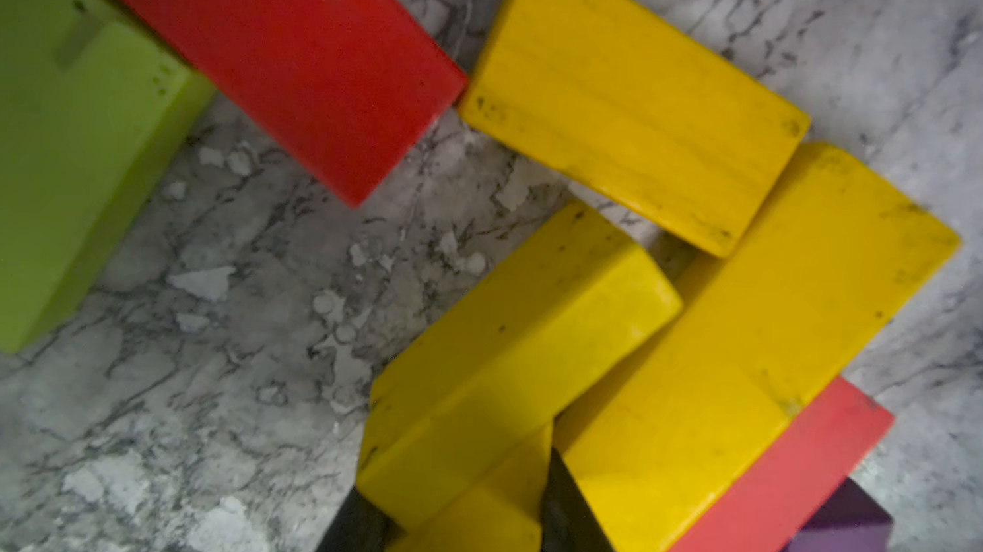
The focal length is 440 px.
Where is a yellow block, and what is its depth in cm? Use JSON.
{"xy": [597, 91], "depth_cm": 7.2}
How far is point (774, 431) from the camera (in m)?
0.09
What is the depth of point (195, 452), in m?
0.10
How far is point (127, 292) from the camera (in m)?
0.09
